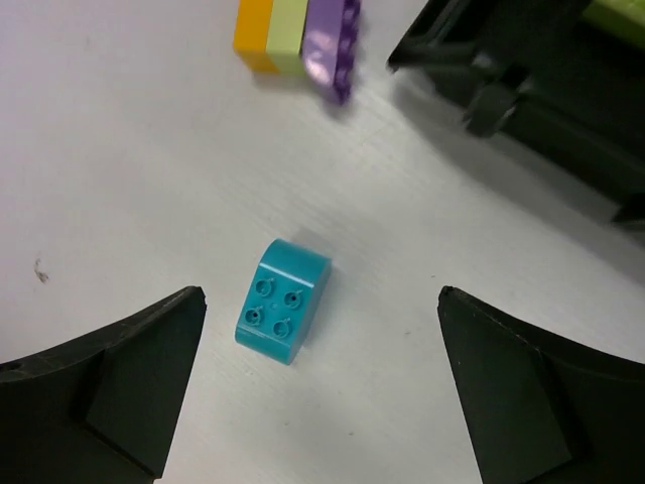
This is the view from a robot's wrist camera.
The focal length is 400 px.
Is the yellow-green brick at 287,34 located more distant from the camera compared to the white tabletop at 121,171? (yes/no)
No.
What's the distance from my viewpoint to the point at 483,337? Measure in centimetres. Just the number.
10.6
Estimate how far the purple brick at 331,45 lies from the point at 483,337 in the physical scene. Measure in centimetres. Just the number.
16.3
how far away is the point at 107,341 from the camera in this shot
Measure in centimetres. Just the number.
9.3
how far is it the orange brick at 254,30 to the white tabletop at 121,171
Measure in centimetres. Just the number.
12.8
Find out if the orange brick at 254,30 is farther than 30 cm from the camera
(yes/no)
No.
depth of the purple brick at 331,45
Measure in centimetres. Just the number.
20.3
